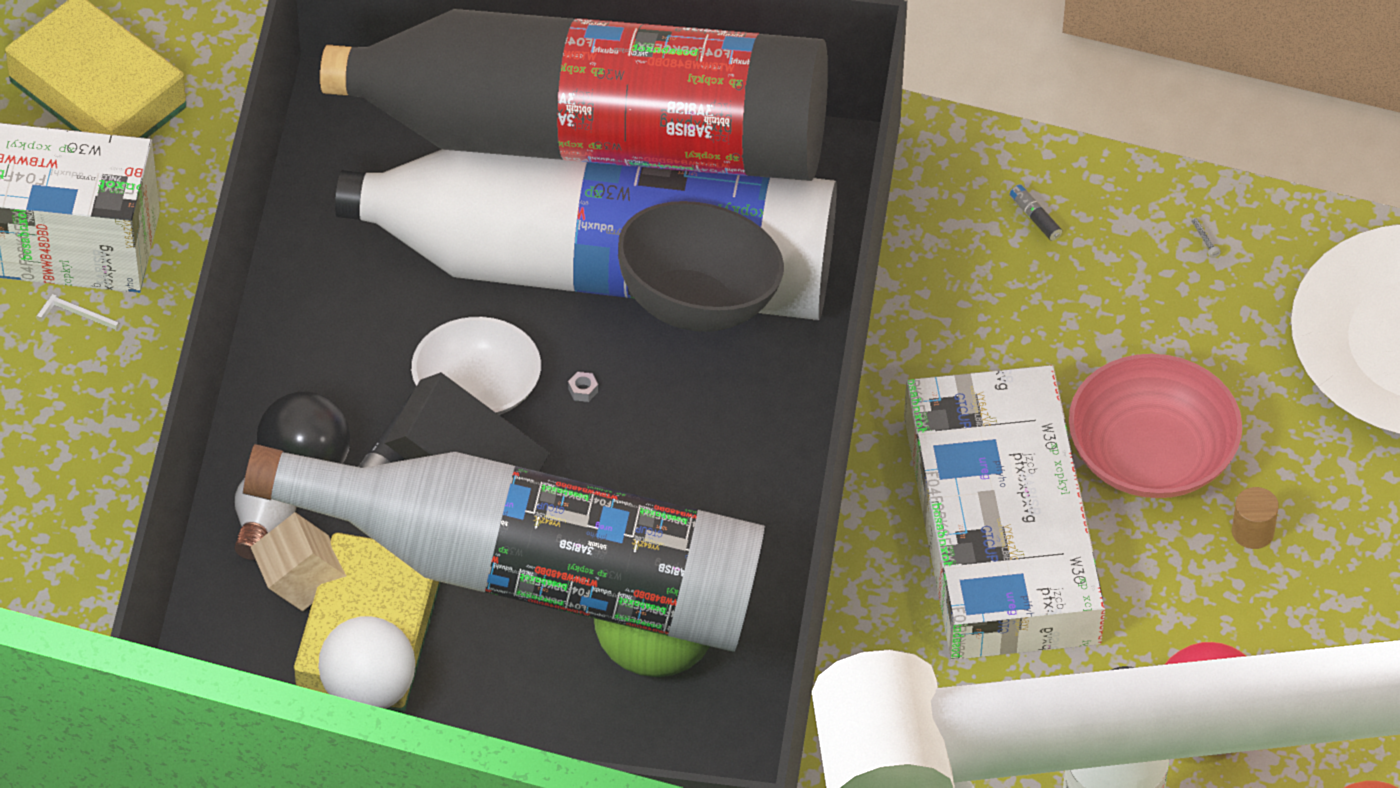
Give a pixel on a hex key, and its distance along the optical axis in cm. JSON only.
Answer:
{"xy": [75, 310], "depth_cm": 349.5}

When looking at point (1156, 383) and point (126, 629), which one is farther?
point (1156, 383)

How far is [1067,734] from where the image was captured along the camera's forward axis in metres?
2.790

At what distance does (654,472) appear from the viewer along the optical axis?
11.238ft

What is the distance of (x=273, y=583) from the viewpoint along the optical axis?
331.9 centimetres

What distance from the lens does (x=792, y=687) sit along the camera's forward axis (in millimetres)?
3190

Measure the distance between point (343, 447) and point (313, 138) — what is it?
298 mm

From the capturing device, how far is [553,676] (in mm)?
3334

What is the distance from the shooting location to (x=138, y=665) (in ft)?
8.983

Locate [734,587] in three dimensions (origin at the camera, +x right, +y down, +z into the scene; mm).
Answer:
(20, 112, 3204)

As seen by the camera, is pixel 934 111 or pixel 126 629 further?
pixel 934 111

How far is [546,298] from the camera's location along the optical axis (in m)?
3.506

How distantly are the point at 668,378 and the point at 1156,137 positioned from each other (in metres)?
1.198

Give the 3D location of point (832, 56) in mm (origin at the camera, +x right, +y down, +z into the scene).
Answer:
(85, -216, 3550)

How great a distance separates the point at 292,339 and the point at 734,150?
12.33 inches

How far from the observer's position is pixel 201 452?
3419 millimetres

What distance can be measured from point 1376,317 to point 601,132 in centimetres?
51.1

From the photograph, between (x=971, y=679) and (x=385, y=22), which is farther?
(x=385, y=22)

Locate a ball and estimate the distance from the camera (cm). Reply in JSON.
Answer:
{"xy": [305, 427], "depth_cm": 334.7}
